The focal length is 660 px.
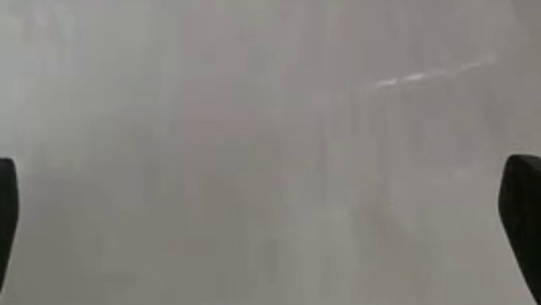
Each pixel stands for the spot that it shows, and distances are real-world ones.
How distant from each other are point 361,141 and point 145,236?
70mm

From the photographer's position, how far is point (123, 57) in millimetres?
182

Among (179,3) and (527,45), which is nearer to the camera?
(179,3)

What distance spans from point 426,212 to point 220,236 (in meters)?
0.06

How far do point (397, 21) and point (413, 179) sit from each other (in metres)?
0.05

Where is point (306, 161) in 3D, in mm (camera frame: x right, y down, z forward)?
(10, 2, 197)

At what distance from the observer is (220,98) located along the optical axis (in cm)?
19.0

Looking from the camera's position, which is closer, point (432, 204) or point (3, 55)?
point (3, 55)

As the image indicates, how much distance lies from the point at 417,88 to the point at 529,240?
0.11m

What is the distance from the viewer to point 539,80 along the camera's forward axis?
0.23 metres

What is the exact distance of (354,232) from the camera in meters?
0.20

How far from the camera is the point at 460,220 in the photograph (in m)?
0.21

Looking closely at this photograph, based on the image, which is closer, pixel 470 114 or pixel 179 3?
pixel 179 3

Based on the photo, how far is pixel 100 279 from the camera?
6.86 inches

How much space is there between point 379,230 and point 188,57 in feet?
0.25

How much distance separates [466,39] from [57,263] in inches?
5.66

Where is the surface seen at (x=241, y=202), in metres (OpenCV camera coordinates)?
(-0.009, 0.014, 0.189)

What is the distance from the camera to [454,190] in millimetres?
212

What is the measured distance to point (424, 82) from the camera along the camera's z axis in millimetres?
212

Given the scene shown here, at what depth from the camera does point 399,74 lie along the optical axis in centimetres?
21.0

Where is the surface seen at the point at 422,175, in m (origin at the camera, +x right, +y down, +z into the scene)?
(0.046, 0.007, 0.209)
